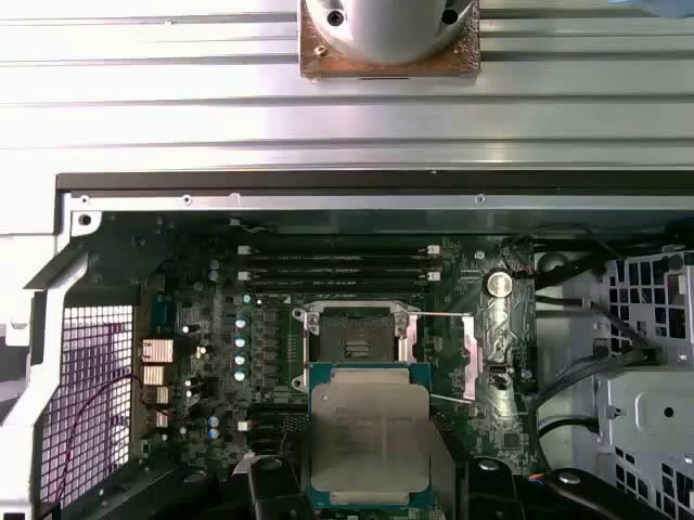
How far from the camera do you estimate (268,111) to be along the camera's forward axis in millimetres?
382

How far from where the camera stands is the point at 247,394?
342mm

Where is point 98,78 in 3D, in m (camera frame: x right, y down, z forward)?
(-0.225, -0.170, 0.388)

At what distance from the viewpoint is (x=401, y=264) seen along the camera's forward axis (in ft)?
1.129

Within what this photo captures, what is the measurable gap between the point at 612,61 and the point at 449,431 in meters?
0.393

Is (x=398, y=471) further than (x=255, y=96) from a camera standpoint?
No

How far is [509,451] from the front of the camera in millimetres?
336

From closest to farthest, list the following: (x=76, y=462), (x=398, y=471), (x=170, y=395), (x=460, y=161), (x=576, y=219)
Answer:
1. (x=398, y=471)
2. (x=76, y=462)
3. (x=576, y=219)
4. (x=170, y=395)
5. (x=460, y=161)

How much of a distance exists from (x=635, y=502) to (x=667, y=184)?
159 millimetres

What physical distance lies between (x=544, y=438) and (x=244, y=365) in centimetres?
25.1

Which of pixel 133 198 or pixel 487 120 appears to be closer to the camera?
pixel 133 198

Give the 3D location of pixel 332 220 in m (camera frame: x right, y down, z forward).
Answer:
(-0.009, -0.031, 0.305)

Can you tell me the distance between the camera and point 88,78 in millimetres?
388

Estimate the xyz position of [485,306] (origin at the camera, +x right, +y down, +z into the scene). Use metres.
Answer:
(0.112, 0.033, 0.344)

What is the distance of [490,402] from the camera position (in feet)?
1.111

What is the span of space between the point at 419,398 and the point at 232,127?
312mm

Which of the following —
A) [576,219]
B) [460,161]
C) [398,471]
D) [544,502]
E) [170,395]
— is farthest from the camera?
[460,161]

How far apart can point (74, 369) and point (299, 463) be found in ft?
0.620

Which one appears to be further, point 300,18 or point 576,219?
point 300,18

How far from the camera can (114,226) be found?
0.236m

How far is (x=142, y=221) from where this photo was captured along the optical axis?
0.265 m

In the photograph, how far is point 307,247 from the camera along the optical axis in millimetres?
348

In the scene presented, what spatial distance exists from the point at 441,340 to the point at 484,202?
0.170m
